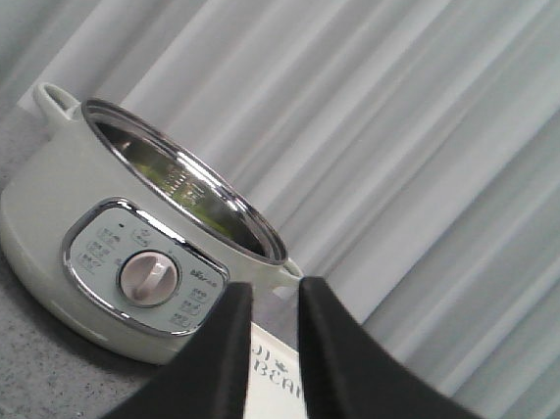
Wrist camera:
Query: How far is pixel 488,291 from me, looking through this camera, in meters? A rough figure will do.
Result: About 0.93m
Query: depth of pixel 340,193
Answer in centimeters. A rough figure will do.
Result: About 85cm
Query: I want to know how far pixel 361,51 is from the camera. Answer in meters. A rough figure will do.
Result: About 0.79m
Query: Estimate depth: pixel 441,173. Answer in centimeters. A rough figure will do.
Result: About 85cm
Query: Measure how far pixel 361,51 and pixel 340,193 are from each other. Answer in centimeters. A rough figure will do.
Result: About 24cm
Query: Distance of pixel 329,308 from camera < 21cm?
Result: Yes
